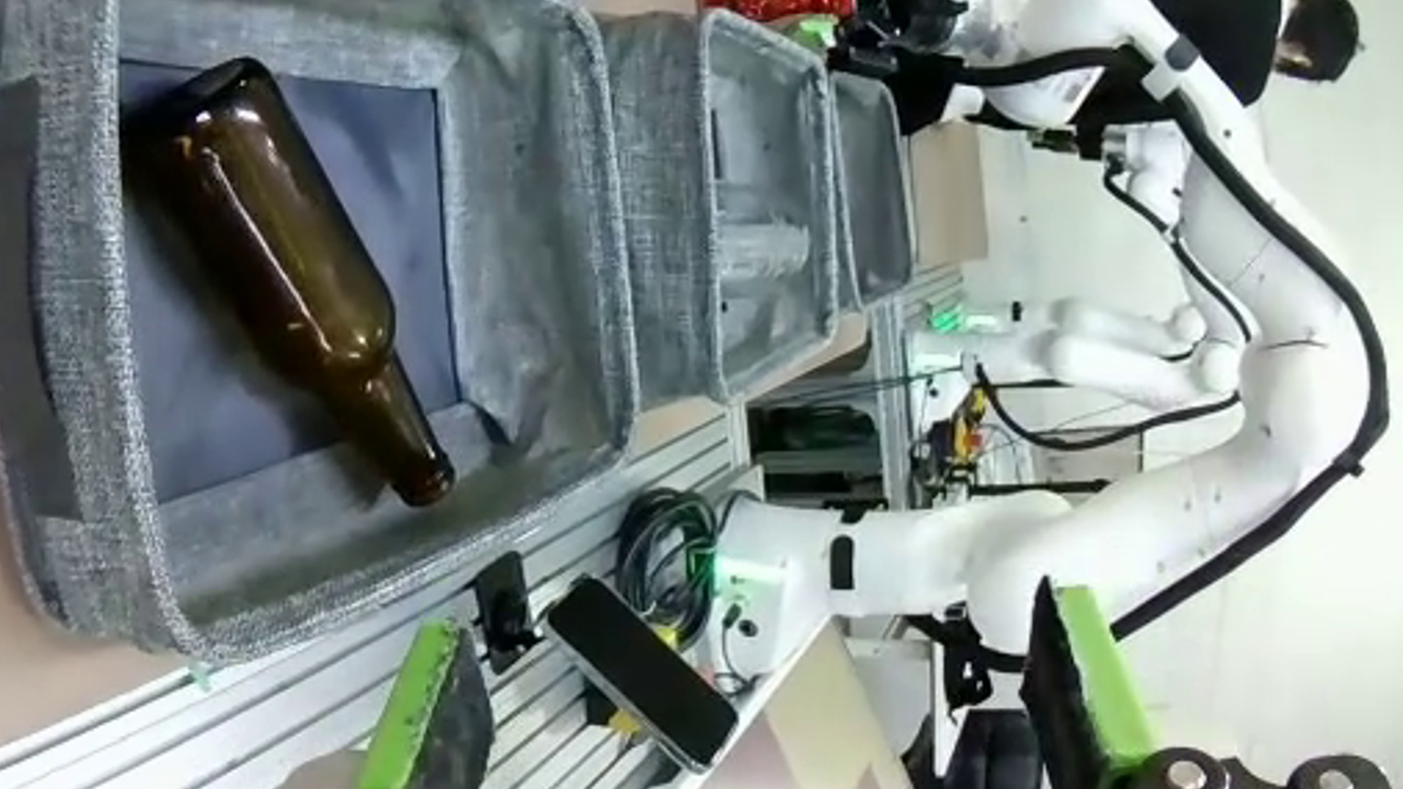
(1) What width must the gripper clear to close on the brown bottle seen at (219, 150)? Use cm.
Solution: 5.1 cm
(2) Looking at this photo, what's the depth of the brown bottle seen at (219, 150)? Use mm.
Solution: 314 mm
